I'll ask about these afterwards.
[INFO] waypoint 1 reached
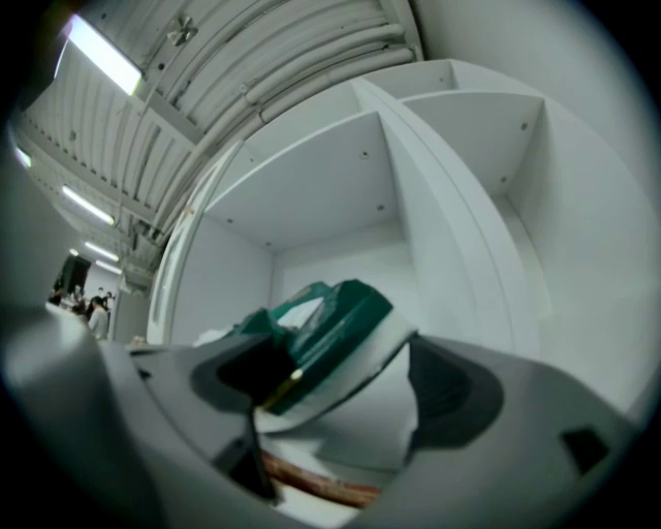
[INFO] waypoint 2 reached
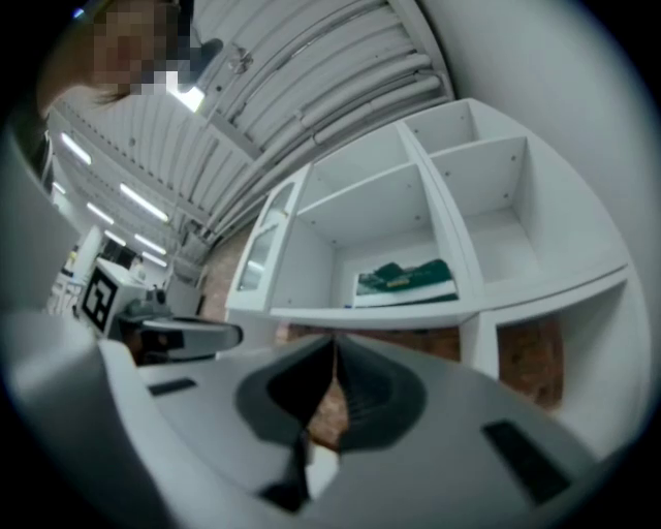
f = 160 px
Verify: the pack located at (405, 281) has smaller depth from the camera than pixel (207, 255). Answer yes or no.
yes
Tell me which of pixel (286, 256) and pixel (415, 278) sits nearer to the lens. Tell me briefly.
Pixel (415, 278).
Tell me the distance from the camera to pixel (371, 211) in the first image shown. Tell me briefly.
Around 31.9 centimeters.
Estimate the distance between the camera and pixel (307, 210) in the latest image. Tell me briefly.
Approximately 47.6 centimeters.
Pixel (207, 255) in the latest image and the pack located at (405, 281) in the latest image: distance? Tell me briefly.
roughly 468.7 centimeters
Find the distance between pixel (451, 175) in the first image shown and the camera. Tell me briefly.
Roughly 7.8 centimeters.
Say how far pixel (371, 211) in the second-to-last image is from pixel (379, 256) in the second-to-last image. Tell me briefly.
~10.0 centimeters
